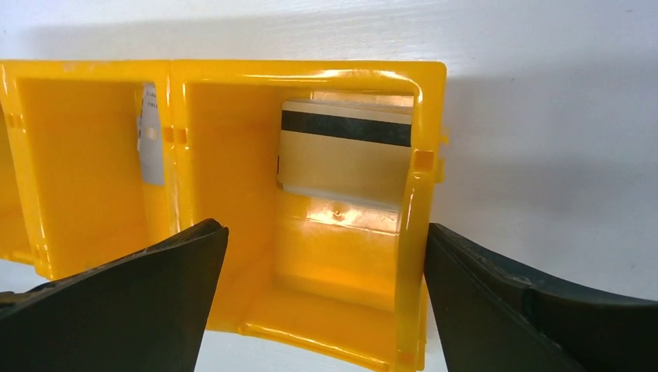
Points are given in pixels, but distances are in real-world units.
**Distance from the spot at (643,36) to the spot at (595,115)? Reply in plain English.**
roughly 38 millimeters

**How far does the camera sit from the spot at (595,115)? Reply in plain English.**
I'd say 167 millimeters.

**distance camera the spot at (362,225)
Reply in plain English.**
Maybe 218 millimeters.

